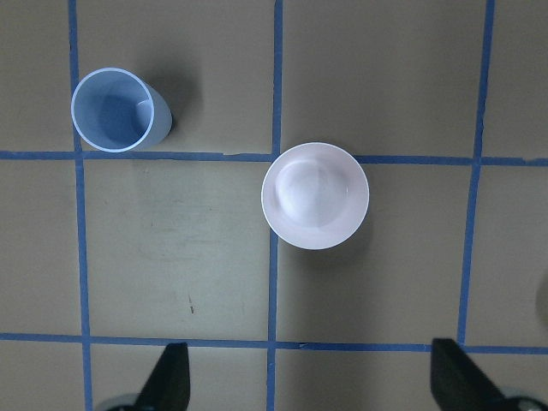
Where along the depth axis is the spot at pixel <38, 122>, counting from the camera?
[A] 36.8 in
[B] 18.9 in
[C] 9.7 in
B
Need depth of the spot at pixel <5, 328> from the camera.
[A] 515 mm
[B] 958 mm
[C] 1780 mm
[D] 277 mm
A
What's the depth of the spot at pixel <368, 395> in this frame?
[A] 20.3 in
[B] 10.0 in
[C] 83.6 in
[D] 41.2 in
A
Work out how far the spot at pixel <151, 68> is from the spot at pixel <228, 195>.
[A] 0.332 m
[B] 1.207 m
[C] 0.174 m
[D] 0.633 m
C
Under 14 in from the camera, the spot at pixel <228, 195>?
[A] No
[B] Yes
A
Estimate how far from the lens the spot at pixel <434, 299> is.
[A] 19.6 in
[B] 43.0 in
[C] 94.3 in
A
